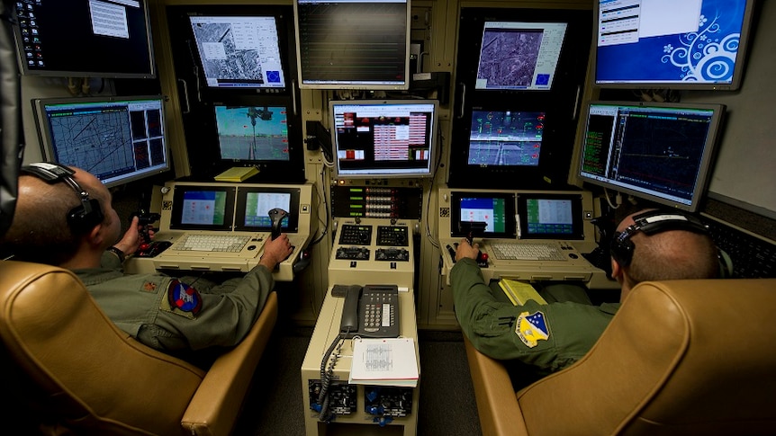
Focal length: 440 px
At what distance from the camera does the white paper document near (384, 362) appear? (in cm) approximately 126.1 cm
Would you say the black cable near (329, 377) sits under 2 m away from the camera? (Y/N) Y
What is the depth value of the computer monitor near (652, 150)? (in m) approximately 1.537 m
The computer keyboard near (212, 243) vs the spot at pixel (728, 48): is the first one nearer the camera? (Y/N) N
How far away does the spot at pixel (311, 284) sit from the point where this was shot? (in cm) approximately 222.7 cm
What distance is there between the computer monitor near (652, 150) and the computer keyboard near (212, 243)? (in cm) approximately 168.3 cm
